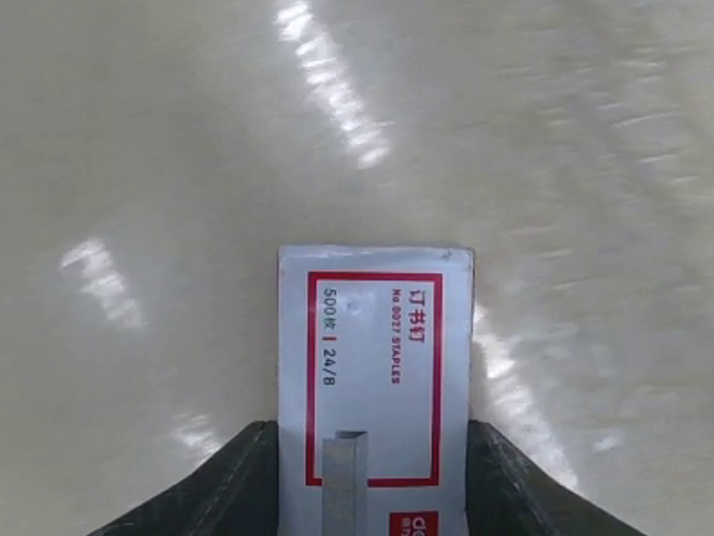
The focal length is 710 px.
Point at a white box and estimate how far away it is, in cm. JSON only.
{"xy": [374, 331], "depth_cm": 13.8}
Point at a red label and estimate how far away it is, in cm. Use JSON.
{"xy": [410, 529], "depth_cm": 14.0}
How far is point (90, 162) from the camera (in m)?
0.149
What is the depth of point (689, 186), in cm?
15.2
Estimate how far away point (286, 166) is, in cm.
15.0
